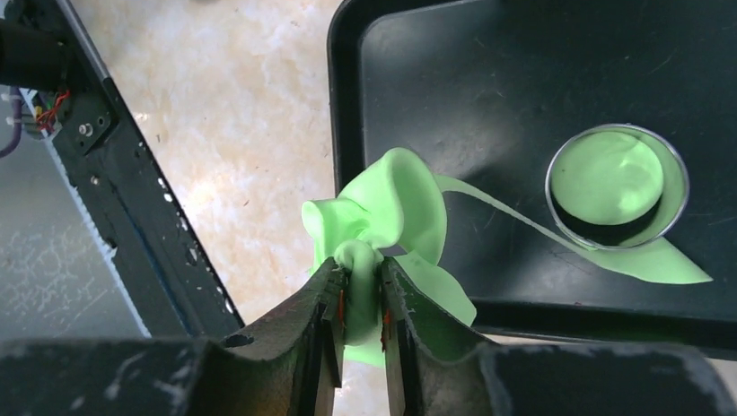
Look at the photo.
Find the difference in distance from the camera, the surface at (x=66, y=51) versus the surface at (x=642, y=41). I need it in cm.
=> ~18.1cm
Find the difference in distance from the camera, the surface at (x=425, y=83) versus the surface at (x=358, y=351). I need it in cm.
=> ~13.8cm
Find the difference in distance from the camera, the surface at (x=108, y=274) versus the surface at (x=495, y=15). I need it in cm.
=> ~17.4cm
